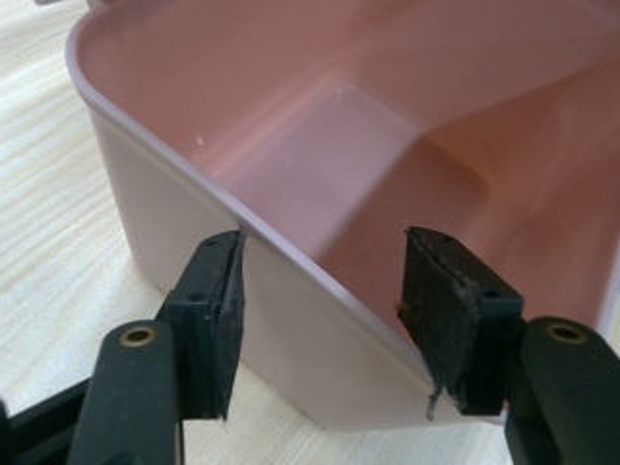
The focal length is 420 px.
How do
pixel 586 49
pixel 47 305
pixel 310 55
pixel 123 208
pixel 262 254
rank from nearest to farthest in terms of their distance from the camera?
pixel 262 254
pixel 123 208
pixel 47 305
pixel 586 49
pixel 310 55

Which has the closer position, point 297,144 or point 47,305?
point 47,305

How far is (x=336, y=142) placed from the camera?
28.1 centimetres

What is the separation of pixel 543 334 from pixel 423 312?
0.080 feet

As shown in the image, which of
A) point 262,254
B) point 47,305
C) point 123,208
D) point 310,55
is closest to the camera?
point 262,254

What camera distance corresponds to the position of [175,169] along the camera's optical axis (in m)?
0.098

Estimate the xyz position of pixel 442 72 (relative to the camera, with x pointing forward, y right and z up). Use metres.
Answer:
(0.267, 0.083, 0.100)

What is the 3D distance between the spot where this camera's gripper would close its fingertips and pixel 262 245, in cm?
2.4

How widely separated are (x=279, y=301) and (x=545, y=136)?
0.211 meters

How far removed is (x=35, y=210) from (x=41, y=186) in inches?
0.59

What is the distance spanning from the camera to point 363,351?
97mm

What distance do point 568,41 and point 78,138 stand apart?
273 mm

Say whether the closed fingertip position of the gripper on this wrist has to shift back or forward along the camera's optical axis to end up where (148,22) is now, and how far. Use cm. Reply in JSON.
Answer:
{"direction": "forward", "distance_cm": 4.4}

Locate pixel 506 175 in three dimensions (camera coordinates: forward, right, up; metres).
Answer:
(0.278, 0.127, 0.037)

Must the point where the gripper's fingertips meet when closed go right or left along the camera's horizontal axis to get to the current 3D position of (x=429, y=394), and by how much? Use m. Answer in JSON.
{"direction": "right", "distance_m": 0.021}

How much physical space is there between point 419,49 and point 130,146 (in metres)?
0.216

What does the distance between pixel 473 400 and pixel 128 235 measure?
162 millimetres

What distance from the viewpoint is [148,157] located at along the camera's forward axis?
0.342 ft

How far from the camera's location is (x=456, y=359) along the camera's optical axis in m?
0.075

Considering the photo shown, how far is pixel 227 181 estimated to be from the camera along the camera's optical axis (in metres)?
0.245

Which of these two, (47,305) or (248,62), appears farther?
(248,62)

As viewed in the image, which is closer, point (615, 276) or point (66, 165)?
point (615, 276)

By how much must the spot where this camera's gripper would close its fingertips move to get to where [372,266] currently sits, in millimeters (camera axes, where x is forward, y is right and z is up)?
(132, 32, -12)

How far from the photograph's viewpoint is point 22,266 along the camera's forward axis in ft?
0.655

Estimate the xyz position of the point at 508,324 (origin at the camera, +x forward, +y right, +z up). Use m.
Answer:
(0.071, 0.033, -0.015)

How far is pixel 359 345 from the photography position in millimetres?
97

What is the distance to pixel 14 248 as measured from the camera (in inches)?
7.97
